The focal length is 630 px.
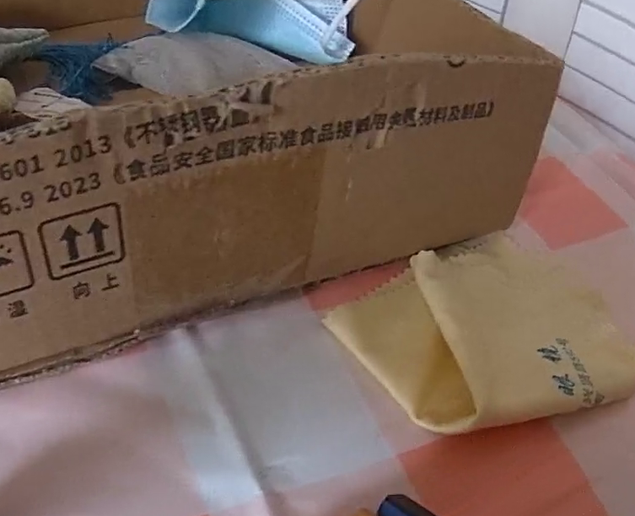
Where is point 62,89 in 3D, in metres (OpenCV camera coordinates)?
(-0.108, -0.078, 0.256)

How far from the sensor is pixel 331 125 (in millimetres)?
164

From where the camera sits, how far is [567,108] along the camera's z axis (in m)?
0.37

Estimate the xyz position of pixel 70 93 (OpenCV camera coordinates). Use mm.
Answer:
(-103, -75, 252)

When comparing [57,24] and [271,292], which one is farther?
[57,24]

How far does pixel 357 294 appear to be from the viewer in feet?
0.70

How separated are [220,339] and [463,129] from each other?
10.0 centimetres

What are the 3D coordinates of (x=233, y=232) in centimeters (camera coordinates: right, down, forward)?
(-2.3, -0.7, 17.1)

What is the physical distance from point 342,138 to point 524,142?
3.13 inches

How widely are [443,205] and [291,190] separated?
6.4cm

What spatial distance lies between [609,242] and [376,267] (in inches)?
4.69

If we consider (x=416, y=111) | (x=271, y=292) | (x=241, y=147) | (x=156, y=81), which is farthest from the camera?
(x=156, y=81)

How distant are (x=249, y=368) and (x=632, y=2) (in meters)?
0.36

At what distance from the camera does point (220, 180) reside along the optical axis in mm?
157

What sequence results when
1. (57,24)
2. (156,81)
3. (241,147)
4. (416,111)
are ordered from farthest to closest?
(57,24) > (156,81) > (416,111) > (241,147)

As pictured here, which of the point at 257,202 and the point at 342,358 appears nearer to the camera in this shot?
the point at 257,202

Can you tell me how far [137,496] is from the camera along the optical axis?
5.75 inches

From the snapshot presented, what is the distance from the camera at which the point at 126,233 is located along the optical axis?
0.498 ft

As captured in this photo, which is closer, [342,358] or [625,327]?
[342,358]

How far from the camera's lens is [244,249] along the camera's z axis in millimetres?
177

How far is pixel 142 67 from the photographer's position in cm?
25.8

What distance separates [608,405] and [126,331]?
0.16 meters

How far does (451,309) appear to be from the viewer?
0.654 feet
